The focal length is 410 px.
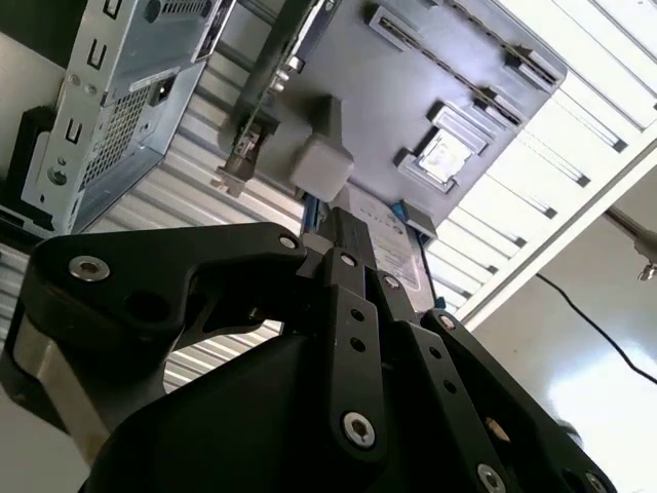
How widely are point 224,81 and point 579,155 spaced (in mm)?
316

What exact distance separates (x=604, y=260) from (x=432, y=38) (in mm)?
1422

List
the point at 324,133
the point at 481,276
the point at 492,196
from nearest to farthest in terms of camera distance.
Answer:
1. the point at 324,133
2. the point at 492,196
3. the point at 481,276

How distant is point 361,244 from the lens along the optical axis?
142mm

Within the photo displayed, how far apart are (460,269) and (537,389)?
167.1cm

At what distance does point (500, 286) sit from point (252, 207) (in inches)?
10.85

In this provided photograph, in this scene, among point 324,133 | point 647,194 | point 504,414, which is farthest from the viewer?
point 647,194

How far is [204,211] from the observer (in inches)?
15.56

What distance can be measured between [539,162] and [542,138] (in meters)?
0.023

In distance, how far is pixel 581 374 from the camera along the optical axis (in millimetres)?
1722

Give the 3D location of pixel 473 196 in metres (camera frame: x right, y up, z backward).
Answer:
(0.137, 0.046, -0.381)

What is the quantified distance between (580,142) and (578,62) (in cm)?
6.9

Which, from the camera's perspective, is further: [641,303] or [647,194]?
[641,303]

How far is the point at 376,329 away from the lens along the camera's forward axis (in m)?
0.090

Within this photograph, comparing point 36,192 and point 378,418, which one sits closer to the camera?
point 378,418

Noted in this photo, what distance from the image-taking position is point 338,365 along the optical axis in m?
0.073

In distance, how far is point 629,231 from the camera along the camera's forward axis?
56.1 cm

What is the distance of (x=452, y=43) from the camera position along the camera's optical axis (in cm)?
30.6

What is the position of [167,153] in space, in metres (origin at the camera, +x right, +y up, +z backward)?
(-0.144, 0.083, -0.365)

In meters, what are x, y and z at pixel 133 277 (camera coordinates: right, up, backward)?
(-0.035, -0.006, -0.074)

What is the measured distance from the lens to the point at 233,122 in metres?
0.345

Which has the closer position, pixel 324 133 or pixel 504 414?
pixel 504 414

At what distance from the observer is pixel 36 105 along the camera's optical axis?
0.626 ft
